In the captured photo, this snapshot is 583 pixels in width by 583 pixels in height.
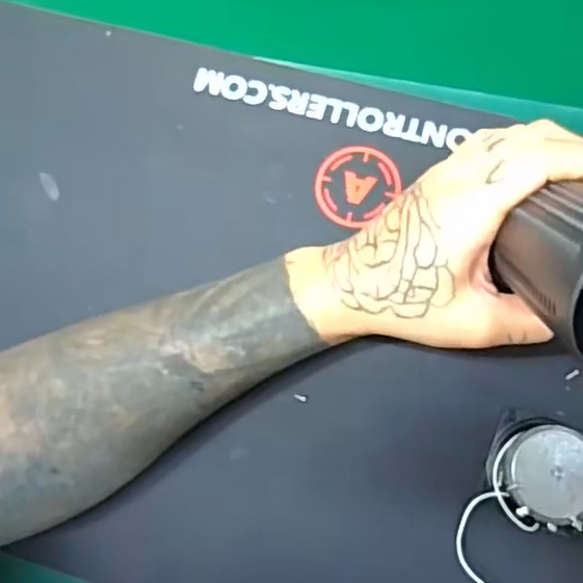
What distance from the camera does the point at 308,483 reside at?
0.349 metres

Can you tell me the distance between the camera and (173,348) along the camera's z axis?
1.009 feet

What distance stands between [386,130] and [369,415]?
16.3cm

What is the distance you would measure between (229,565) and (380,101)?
26.8cm

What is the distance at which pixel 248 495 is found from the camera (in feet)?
1.141

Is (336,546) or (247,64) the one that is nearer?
(336,546)

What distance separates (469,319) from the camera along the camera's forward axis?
29.0cm

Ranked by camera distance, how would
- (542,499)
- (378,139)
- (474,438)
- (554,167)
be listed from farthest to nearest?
(378,139), (474,438), (542,499), (554,167)

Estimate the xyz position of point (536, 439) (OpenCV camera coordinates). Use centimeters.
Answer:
(11.6, 6.9, 31.2)

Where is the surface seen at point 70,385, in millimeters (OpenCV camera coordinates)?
(-96, 41, 301)

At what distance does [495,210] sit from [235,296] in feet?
0.408

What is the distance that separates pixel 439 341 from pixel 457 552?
4.40 inches

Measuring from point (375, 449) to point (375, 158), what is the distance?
0.533ft

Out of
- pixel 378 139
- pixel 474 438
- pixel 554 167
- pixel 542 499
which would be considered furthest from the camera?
pixel 378 139

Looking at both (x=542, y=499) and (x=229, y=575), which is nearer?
(x=542, y=499)

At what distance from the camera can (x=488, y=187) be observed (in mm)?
269

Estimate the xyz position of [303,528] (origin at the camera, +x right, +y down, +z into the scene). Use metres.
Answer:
(0.007, 0.121, 0.345)

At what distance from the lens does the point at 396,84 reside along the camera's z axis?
39.0 centimetres

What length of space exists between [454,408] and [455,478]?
3.5cm

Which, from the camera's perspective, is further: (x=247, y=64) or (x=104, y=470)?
(x=247, y=64)

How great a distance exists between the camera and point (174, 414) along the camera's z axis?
31.3cm

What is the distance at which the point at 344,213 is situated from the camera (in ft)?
1.240

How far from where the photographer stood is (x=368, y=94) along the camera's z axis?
392 millimetres
